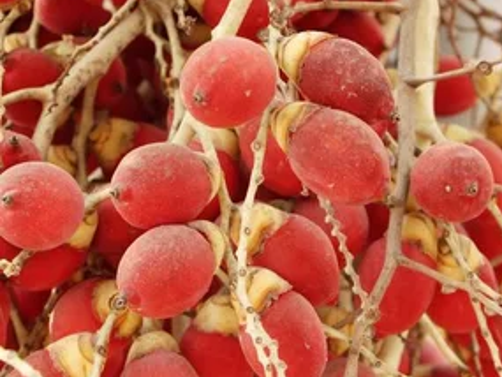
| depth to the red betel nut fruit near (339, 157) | 45 cm. |
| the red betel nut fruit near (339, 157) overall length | 3 cm. |
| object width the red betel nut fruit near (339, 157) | 2 cm. |
